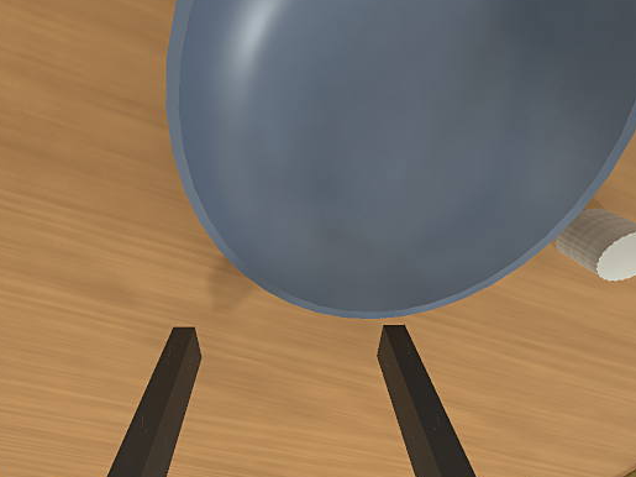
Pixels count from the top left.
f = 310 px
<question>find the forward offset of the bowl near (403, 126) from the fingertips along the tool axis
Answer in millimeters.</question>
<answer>Estimated 10mm.</answer>
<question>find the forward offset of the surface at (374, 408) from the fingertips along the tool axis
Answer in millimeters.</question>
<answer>Estimated 12mm.</answer>
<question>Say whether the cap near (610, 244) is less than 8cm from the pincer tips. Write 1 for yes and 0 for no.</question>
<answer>0</answer>
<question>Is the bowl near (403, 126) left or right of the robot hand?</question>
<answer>Should be right.</answer>
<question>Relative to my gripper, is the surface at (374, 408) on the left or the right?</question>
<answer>I'd say right.</answer>
